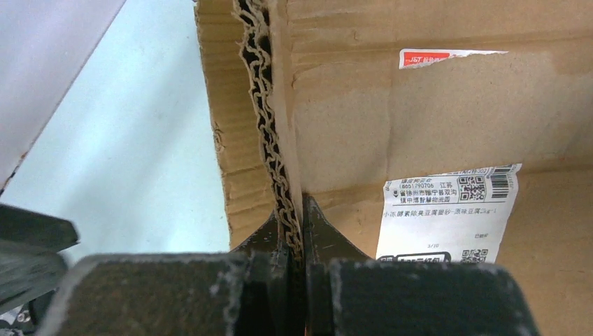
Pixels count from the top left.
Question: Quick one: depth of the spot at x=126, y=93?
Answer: Approximately 17.6 in.

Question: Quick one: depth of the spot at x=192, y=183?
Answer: Approximately 15.5 in.

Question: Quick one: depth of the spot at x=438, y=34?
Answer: Approximately 6.4 in.

